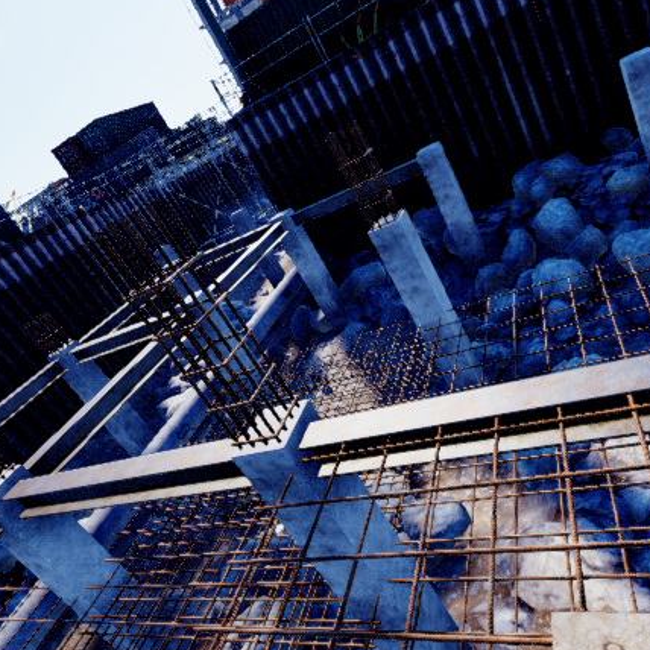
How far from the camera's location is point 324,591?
8192mm

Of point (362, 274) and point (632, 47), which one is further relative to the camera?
point (362, 274)

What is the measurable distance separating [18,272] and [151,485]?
1523cm

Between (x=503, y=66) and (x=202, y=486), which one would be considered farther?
(x=503, y=66)

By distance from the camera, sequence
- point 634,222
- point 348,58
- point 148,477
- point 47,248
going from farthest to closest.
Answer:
point 47,248 > point 348,58 > point 634,222 > point 148,477

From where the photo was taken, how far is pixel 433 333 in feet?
30.1

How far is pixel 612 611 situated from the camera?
217 inches

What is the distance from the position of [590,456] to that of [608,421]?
4.61 metres

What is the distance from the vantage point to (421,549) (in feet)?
10.3

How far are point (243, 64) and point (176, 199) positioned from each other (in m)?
15.4

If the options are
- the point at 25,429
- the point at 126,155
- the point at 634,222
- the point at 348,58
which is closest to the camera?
the point at 634,222

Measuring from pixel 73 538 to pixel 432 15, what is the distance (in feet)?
46.3

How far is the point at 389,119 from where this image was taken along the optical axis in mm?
14205

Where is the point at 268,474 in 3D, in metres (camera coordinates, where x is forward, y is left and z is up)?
(4.57, 0.49, -1.32)

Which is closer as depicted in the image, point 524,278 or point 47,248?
point 524,278

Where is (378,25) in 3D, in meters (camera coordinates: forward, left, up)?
(13.78, -1.64, 9.10)

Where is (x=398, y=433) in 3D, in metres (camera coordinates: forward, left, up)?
(3.92, -0.60, -0.84)

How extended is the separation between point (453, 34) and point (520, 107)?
2.74m

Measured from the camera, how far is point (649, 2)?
10638 millimetres

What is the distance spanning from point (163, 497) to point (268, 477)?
173cm

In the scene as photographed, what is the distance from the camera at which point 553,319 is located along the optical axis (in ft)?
34.2

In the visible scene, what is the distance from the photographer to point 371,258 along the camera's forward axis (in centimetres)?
1640

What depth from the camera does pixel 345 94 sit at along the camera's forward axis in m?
14.3
